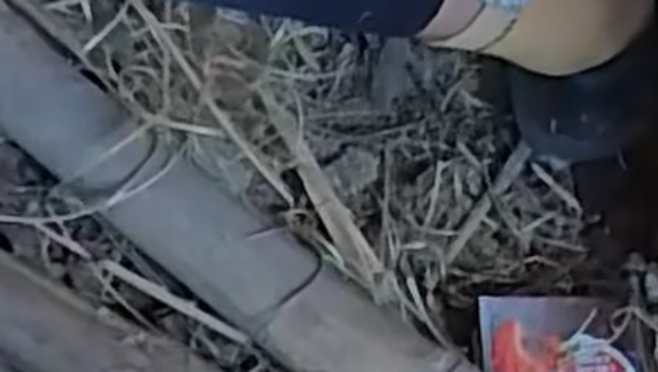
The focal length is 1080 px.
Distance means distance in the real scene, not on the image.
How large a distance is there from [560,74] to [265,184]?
0.577 ft

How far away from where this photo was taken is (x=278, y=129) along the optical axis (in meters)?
0.605

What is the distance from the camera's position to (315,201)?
602mm

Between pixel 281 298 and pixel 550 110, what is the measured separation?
0.576 feet

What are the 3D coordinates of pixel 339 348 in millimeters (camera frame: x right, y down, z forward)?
(5, 78, 524)

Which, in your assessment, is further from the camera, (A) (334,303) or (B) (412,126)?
(B) (412,126)

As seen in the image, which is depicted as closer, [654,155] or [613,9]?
[613,9]

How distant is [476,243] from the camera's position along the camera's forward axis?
0.605m

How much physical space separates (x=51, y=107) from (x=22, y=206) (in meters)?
0.054

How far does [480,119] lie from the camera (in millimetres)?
648

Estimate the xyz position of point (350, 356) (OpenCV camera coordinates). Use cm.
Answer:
(1.1, 8.1, 52.1)

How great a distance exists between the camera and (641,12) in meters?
0.560

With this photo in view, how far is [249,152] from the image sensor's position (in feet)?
2.005

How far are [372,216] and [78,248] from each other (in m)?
0.160

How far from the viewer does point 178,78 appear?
620 millimetres

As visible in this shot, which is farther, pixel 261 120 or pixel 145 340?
pixel 261 120

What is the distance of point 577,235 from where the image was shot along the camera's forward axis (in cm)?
61.7

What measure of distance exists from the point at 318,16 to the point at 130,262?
180 millimetres

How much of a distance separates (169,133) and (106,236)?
0.210ft

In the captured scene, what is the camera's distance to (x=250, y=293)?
538 mm

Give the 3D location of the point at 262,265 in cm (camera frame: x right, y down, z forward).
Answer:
(-3.3, 3.9, 54.3)
